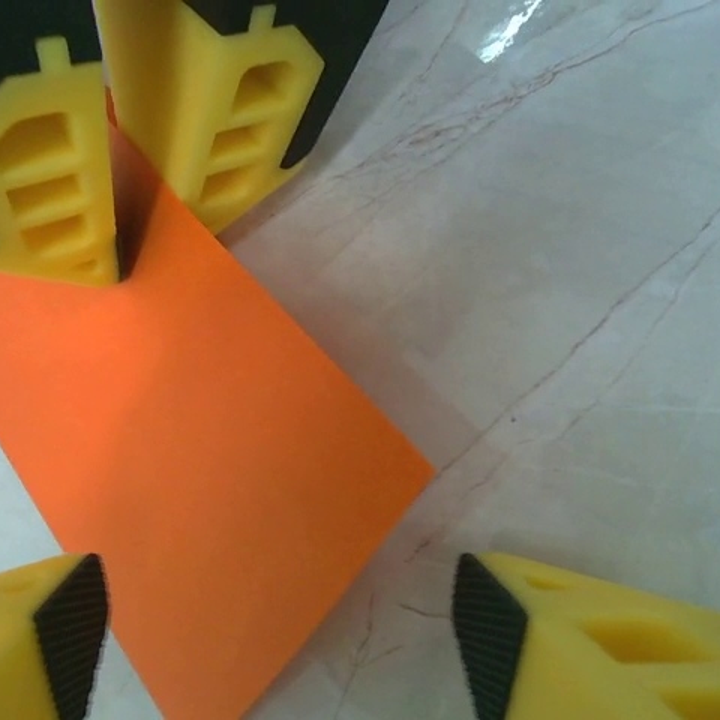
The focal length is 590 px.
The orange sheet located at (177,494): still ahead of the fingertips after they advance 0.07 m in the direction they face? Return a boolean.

False

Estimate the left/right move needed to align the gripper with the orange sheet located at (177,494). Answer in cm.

left: 2.1

